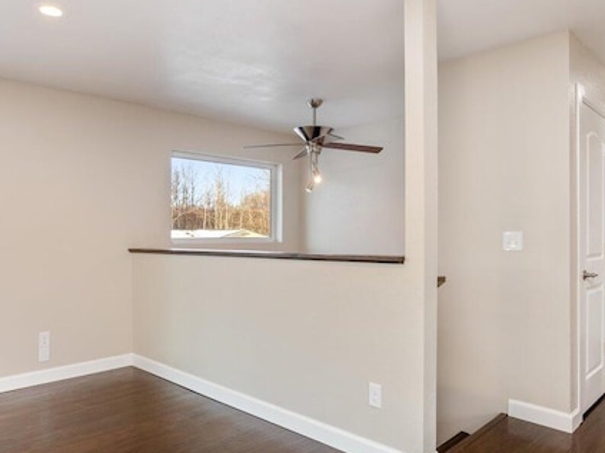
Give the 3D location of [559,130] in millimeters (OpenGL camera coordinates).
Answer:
(1512, 561, -2742)

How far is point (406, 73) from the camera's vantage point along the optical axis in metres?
2.34

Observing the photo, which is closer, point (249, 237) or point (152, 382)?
point (152, 382)

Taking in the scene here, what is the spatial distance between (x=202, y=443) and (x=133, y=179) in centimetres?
262

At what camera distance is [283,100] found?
4.39 metres

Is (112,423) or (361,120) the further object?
(361,120)

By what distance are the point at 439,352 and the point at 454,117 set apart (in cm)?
165

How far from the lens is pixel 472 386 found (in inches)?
123

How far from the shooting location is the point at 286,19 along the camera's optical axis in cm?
273

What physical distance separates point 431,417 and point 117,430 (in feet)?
6.19

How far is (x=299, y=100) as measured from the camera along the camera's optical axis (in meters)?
4.39

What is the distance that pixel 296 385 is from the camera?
113 inches

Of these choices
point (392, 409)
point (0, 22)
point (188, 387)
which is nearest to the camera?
point (392, 409)

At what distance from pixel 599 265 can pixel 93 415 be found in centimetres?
359

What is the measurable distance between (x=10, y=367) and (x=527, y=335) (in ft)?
12.3

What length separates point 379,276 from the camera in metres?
2.41

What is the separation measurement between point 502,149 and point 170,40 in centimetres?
219

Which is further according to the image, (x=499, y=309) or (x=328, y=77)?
(x=328, y=77)

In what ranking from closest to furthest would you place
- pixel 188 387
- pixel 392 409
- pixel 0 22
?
pixel 392 409, pixel 0 22, pixel 188 387

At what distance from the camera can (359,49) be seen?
3.15 m

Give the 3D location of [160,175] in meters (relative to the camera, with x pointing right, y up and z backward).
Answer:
(-1.35, 0.49, -4.66)

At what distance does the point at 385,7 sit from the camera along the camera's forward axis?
2.56 metres

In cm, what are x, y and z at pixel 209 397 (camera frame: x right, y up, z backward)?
(-67, -124, -345)
